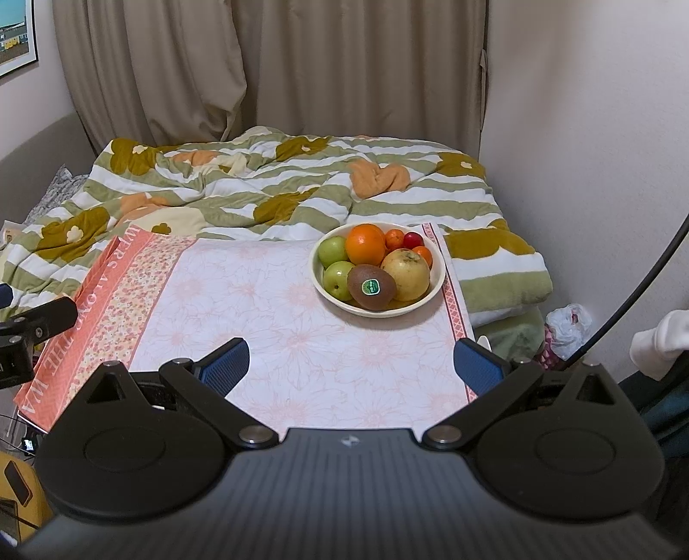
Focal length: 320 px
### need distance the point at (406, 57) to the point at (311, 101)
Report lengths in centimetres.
49.6 cm

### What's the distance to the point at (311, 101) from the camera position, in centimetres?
140.0 cm

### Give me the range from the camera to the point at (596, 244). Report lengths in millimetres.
655 mm

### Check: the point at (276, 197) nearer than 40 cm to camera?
no

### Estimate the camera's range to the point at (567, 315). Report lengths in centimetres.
72.1 cm

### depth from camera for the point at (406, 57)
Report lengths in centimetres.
121.6 cm

